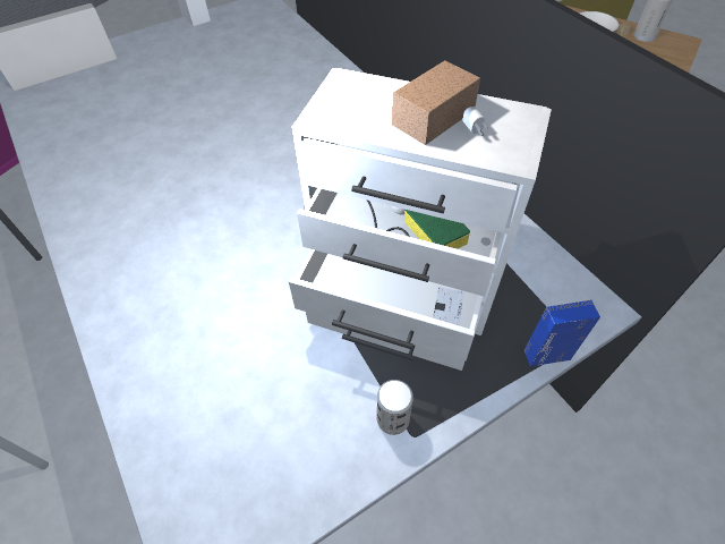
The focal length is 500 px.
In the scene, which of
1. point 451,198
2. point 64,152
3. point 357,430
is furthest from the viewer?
point 64,152

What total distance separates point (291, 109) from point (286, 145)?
0.594 ft

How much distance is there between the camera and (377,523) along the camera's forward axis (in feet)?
5.138

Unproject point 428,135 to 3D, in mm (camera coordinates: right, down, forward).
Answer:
(104, -214, 781)

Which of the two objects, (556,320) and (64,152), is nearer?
(556,320)

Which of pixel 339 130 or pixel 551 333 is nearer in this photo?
pixel 339 130

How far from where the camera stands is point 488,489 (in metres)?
1.619

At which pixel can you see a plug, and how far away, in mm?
(475,120), 784 mm

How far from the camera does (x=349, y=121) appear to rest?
32.75 inches

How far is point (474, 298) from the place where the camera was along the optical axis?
1.022 meters

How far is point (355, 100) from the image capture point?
867 mm

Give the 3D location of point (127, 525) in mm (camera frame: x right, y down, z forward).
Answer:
(-743, 800, 1576)

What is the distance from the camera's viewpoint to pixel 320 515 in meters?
0.908

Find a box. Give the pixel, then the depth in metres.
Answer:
(434, 101), 0.759 metres

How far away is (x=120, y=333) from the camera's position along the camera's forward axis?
3.747ft

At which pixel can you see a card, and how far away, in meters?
(449, 305), 1.012 meters

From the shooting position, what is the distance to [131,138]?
61.30 inches

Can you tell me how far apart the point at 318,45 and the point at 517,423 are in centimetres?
154.4

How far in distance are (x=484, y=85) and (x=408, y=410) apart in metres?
0.968

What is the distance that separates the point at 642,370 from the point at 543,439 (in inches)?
19.39
